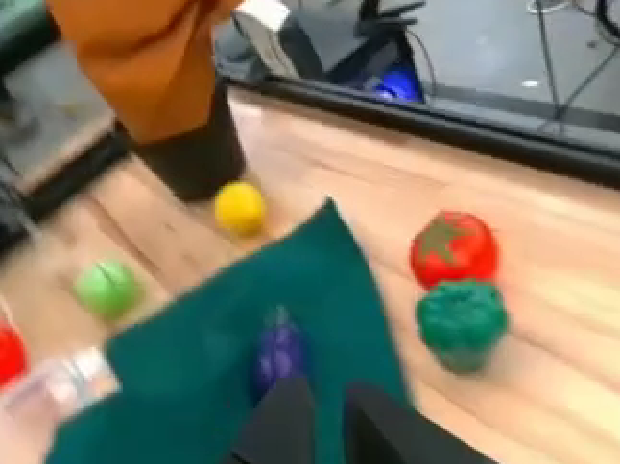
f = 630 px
1. If you want to line up with the yellow lemon at (237, 200), is it a left or a right move?
left
2. How far is the teal-green cloth at (143, 443) from the fingertips, broken down into sideways, up-down and forward-back in meters? Leave out the unit. Count right and down and forward as positive.
(-0.069, 0.127, 0.181)
3. Give the depth of the yellow lemon at (237, 200) relative to the camera. Report lengths in meters. Leave out the unit.
0.541
